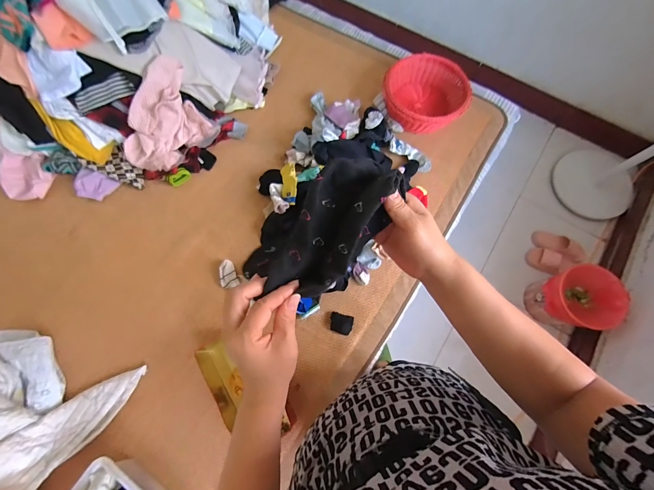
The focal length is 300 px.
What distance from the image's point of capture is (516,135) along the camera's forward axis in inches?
58.56

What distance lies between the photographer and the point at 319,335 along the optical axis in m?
0.83

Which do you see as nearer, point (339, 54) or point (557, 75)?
point (339, 54)

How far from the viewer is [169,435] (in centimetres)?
77.9

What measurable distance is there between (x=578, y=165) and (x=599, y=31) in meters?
0.55

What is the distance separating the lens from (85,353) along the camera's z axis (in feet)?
2.75

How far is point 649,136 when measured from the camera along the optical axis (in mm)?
1316

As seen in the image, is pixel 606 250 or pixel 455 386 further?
pixel 606 250

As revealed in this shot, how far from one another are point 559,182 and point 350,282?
1262 mm

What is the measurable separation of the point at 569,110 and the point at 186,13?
5.872ft

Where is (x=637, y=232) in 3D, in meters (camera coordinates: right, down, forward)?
(1.321, -0.052, 1.263)

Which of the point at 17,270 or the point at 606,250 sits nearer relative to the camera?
the point at 17,270

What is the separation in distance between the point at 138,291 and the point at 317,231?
82.4cm

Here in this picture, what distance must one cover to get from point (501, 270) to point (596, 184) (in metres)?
0.63

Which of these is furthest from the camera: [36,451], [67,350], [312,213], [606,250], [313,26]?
[606,250]

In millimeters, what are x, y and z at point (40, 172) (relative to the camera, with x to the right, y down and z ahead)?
(-915, -232, 949)

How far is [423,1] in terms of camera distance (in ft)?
4.77

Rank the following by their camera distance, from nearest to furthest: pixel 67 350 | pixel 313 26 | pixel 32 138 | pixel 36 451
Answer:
pixel 36 451 < pixel 67 350 < pixel 32 138 < pixel 313 26

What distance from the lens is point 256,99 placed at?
103.0cm

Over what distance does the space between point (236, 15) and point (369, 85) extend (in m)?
0.53

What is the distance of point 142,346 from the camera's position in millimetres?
847

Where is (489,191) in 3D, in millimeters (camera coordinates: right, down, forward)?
(773, -254, 1409)

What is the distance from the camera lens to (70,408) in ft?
2.54
